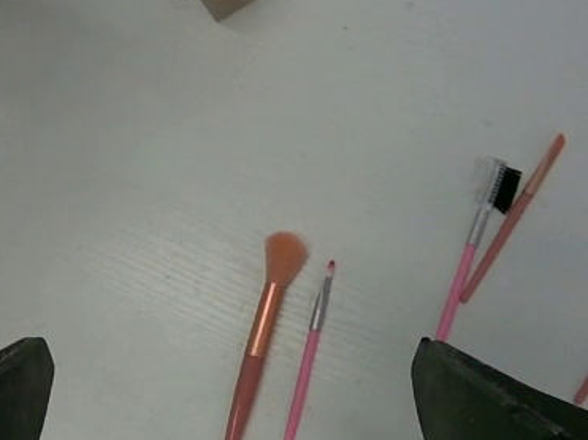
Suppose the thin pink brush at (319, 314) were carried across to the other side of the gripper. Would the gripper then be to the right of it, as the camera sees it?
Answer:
Yes.
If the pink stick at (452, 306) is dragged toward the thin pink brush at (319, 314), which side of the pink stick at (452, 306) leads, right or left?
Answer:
Left.
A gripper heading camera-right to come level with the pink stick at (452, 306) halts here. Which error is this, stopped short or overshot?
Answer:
Stopped short.
